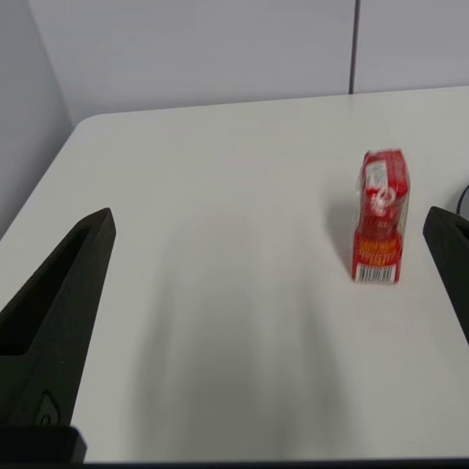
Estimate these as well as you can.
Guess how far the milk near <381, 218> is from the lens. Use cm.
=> About 27.0 centimetres.
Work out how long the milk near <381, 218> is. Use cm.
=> About 9.6 centimetres.
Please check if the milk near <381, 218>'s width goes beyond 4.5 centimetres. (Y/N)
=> N.
